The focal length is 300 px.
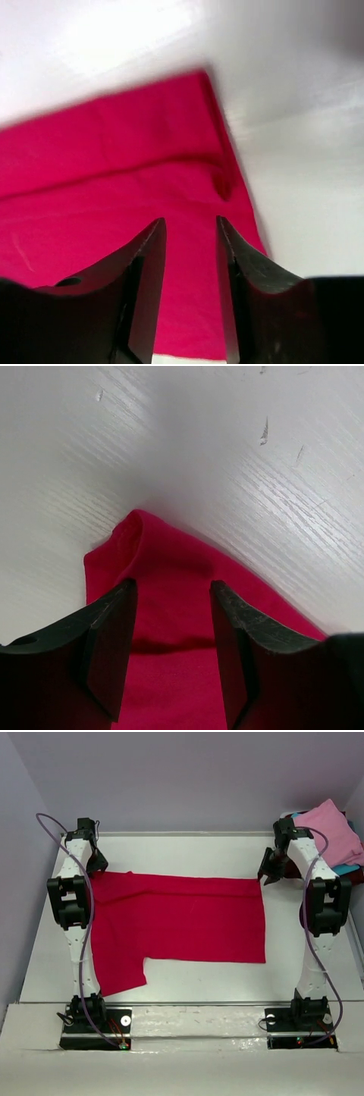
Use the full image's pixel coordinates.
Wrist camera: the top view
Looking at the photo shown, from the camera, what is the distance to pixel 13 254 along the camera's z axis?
334 millimetres

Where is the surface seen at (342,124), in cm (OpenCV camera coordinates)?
(9.0, -3.2, 16.3)

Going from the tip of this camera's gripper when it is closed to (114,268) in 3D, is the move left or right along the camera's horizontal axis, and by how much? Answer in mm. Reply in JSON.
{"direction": "left", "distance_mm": 23}

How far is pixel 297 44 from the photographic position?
0.481 feet

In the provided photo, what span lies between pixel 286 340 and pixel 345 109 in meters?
0.153

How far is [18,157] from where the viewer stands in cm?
23.8

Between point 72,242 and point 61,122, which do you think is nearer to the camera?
point 61,122

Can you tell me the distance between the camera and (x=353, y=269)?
8.81 inches

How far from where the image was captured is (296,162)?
0.184 metres

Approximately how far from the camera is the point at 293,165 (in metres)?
0.186

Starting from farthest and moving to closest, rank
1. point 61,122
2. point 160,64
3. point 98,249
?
point 98,249
point 61,122
point 160,64

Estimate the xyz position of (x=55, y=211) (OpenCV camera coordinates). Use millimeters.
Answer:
(-110, 26, 266)

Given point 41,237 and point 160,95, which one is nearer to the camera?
point 160,95

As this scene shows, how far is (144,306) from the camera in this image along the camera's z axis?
9.3 cm

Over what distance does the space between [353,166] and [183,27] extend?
0.127 meters

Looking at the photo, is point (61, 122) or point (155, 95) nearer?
point (155, 95)

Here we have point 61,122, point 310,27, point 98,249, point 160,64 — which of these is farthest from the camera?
point 98,249

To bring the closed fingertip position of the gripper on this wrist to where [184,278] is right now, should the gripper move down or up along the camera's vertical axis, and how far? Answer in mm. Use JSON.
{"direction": "down", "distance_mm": 70}

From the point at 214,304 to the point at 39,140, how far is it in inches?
8.52

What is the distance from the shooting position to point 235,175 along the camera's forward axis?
20.0 cm

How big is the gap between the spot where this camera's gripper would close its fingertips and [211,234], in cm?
9.3

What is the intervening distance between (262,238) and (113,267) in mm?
166

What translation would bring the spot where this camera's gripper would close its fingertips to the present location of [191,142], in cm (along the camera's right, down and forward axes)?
(0.2, -4.5, 4.1)

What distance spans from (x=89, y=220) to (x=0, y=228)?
0.366 ft

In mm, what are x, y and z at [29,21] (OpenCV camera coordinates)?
(-89, -93, 179)

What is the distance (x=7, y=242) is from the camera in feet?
1.053

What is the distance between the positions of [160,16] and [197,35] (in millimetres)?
22
